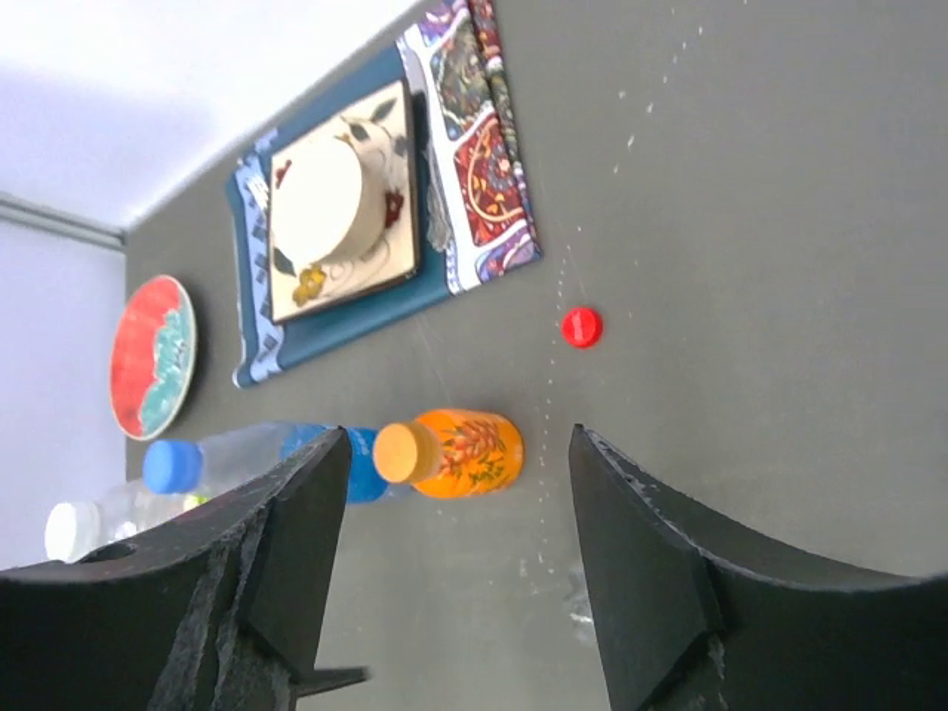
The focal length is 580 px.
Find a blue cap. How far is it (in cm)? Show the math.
Position in the image: (172, 465)
Edge pixels: (142, 466), (202, 466)
Size in pixels = 202 − 142 = 60 px
True size ≈ 3.6 cm
Distance from the camera = focal length × true size / size in pixels = 580 × 3.6 / 60 = 34.8 cm
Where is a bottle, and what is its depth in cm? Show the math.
Position in the image: (452, 452)
Edge pixels: (448, 409), (448, 496)
Size in pixels = 496 − 409 = 87 px
True size ≈ 6.0 cm
Distance from the camera = focal length × true size / size in pixels = 580 × 6.0 / 87 = 40.0 cm
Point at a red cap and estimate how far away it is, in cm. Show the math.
Position in the image: (581, 325)
Edge pixels: (562, 327), (602, 327)
Size in pixels = 602 − 562 = 40 px
True size ≈ 3.0 cm
Distance from the camera = focal length × true size / size in pixels = 580 × 3.0 / 40 = 43.5 cm
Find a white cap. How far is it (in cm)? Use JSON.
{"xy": [74, 522], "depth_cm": 38.5}
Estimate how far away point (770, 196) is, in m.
0.38
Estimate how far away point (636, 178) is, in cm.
43.4
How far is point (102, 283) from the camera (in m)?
0.94
